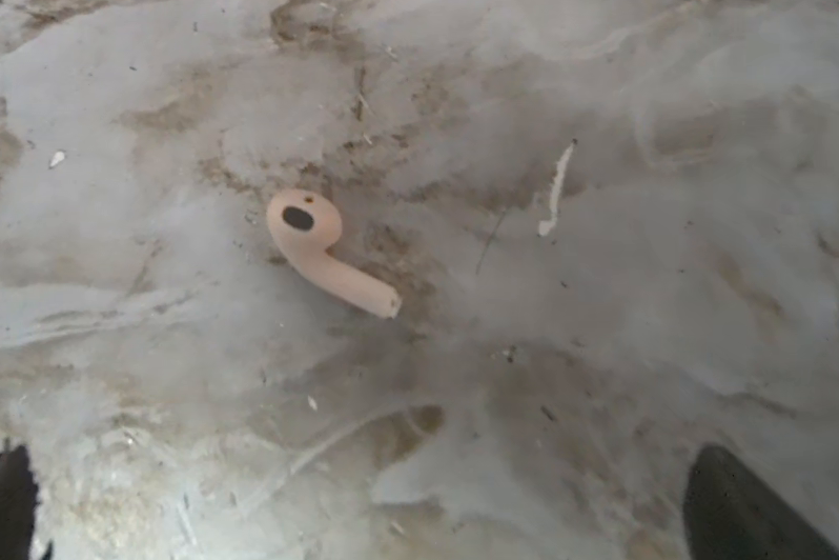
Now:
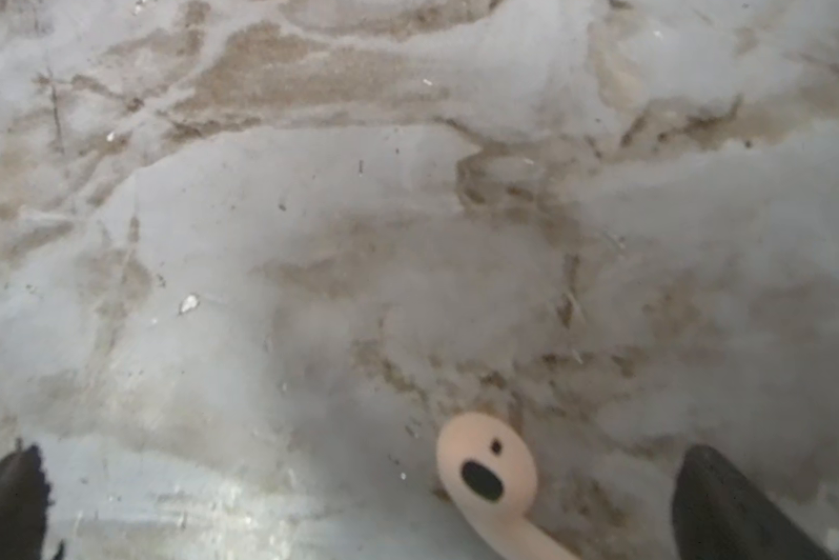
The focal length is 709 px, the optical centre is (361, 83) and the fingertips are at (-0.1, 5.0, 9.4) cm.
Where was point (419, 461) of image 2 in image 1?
[258, 241]
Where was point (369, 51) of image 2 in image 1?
out of view
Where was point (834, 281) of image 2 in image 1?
[534, 56]
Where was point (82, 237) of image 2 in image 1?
out of view
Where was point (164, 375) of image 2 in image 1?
[40, 220]
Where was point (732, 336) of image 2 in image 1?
[472, 105]
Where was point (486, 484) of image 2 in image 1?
[298, 221]
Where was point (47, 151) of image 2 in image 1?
out of view
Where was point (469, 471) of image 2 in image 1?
[287, 215]
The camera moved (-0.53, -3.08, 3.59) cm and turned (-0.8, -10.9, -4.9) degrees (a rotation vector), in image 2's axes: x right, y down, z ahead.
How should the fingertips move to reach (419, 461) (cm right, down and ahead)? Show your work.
Same point in image 1: (258, 241)
Lens distortion: small
Corrected for the turn = (258, 241) rotated by (0.8, 10.9, 4.9) degrees = (381, 225)
Parallax in y = 225 - 461 = -236 px
Pixels from centre = 225 - 83 = 142 px
Depth = (focal length · move down - pixels from centre · move ahead) / parallax = (709 · (-3.08) - 142 · 3.59) / (-236) = (-2183.72 - 509.78) / (-236) = -2693.5 / (-236) = 11.4 cm
Right of the camera ≈ 0.9 cm
Down from the camera ≈ 5.7 cm
From the fingertips = (right, down, depth) - fingertips = (0.9, 5.7, 11.4) - (-0.1, 5.0, 9.4) = (1.0, 0.7, 2.0) cm
Is that point where the fingertips would close? maybe
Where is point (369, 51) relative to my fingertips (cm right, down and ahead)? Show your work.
Same point in image 1: out of view, so can't triangulate
Depth ≈ 13.4 cm
Right of the camera = (x - centre x) · depth / focal length = (369 - 361) · 13.4 / 709 = 0.2 cm
Down from the camera = (y - centre y) · depth / focal length = (51 - 83) · 13.4 / 709 = -0.6 cm
From the fingertips = (right, down, depth) - fingertips = (0.2, -0.6, 13.4) - (-0.1, 5.0, 9.4) = (0.3, -5.6, 4.0) cm
Is that point where the fingertips would close? no
